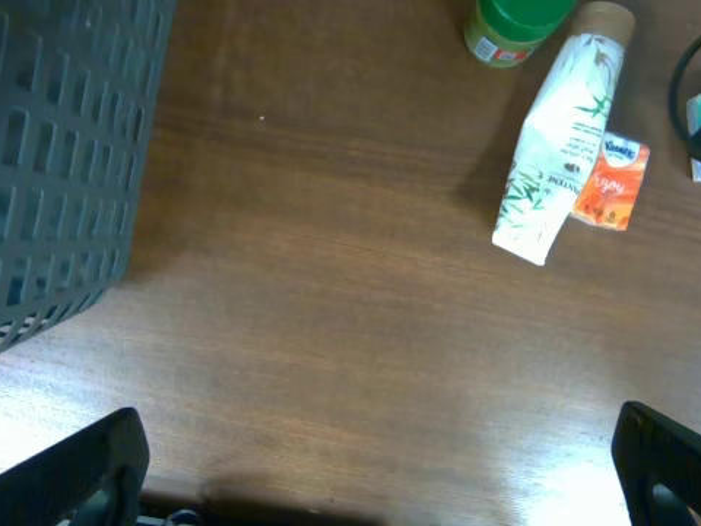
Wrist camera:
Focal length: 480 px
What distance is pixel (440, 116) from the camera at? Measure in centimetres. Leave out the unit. 41.3
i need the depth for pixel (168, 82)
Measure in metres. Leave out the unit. 0.419
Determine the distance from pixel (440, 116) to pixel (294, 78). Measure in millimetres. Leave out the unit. 131
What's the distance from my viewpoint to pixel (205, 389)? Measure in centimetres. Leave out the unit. 43.0
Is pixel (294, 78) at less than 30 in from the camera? Yes
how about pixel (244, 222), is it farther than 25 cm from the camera Yes
